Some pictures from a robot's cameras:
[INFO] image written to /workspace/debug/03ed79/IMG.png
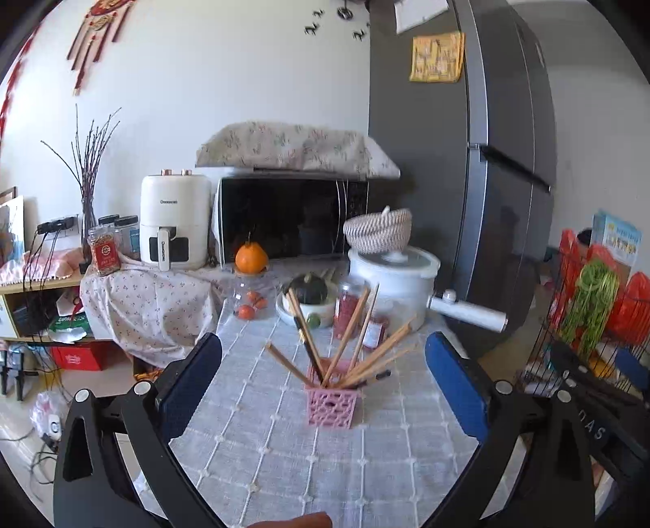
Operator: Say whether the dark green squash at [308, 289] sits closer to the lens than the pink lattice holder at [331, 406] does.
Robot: no
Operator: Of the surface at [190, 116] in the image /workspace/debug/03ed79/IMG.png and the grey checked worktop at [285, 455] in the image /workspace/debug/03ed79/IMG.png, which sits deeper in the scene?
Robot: surface at [190, 116] in the image /workspace/debug/03ed79/IMG.png
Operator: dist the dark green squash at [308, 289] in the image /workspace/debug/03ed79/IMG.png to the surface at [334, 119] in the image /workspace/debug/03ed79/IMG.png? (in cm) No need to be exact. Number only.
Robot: 79
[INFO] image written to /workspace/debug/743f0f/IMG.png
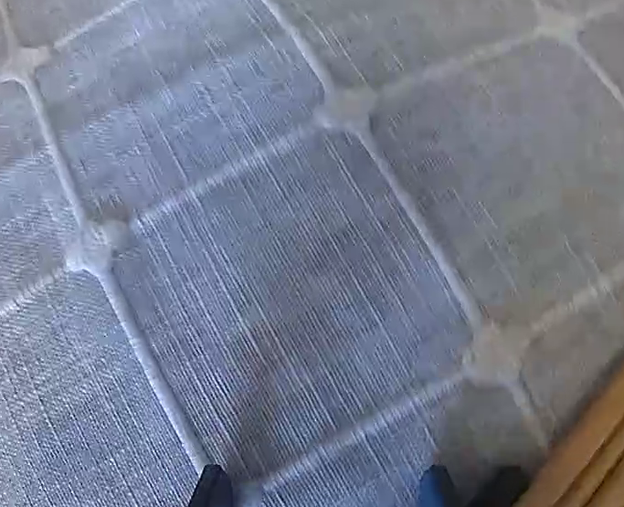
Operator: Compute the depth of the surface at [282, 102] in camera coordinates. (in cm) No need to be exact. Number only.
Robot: 14
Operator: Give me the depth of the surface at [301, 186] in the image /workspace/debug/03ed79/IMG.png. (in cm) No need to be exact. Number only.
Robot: 69
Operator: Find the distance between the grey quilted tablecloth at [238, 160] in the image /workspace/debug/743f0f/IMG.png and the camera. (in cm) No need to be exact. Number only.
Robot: 14
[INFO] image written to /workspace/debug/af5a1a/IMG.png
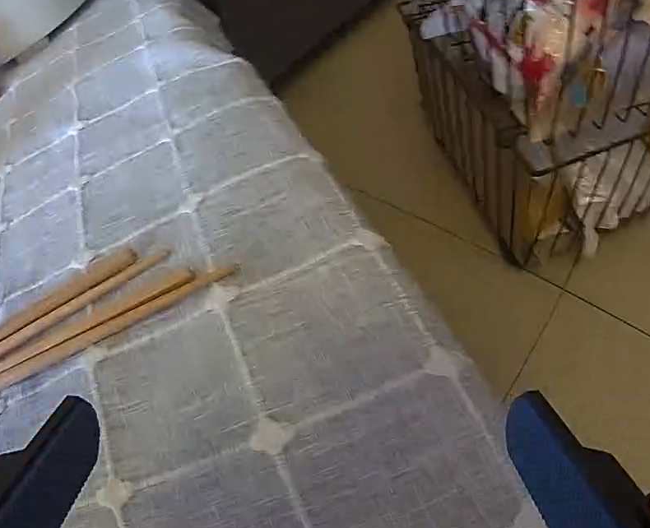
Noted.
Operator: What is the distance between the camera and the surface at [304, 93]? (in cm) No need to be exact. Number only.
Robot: 81
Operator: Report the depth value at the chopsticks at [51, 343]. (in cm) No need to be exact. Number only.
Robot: 23
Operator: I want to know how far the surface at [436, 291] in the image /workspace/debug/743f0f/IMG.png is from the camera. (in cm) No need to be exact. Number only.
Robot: 13
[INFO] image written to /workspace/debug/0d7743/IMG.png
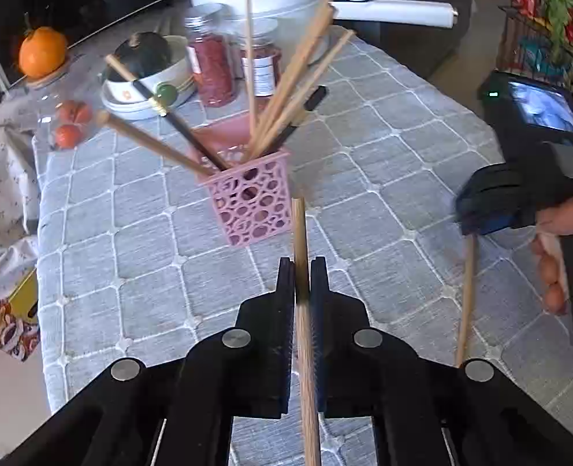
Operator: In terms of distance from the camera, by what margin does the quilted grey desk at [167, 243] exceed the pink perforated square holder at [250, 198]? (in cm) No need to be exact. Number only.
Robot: 6
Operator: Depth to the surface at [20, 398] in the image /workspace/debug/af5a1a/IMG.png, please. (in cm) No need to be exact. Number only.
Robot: 22
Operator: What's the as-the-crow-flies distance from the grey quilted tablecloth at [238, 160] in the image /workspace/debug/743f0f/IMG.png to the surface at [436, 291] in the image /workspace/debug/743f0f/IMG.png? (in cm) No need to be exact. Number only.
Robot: 6
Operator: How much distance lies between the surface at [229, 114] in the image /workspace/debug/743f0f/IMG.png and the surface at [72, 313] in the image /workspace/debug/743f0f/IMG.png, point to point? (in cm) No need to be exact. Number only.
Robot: 6
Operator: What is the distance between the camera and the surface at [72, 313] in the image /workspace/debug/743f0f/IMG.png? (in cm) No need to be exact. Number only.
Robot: 13
